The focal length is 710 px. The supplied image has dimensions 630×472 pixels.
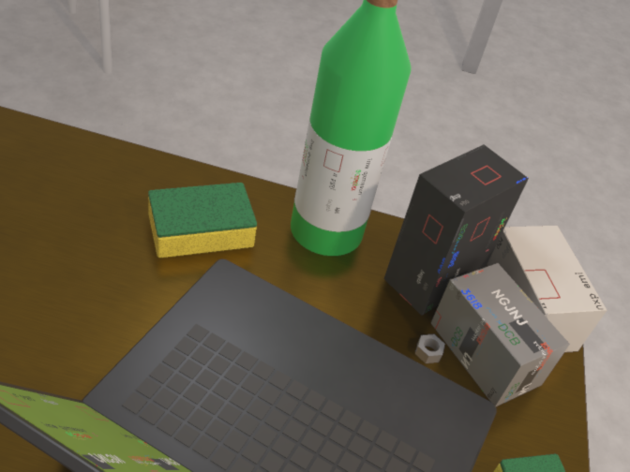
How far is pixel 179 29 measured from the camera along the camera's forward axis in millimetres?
2490

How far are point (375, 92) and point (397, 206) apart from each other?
136.6 centimetres

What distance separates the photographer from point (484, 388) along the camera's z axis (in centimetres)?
71.1

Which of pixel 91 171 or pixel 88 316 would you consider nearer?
pixel 88 316

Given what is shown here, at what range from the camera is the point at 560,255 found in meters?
0.767

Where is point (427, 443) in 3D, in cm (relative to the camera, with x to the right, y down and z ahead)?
(10.3, 19.1, 65.1)

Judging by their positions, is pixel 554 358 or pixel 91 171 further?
pixel 91 171

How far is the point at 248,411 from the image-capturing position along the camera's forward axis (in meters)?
0.645

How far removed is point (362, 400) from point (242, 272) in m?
0.192

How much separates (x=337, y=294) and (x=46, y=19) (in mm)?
2039

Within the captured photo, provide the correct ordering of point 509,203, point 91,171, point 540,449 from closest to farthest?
point 540,449 < point 509,203 < point 91,171

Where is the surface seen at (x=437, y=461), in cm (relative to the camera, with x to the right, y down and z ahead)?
(11.1, 20.4, 64.0)

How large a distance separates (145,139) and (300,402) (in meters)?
1.528

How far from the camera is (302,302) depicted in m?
0.746

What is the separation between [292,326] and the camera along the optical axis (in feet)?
2.366

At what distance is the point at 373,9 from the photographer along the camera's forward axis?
2.069 ft

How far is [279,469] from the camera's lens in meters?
0.611

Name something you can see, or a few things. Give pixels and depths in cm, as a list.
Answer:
- nut (430, 343): 74.1 cm
- sponge (201, 219): 77.0 cm
- box (498, 333): 67.5 cm
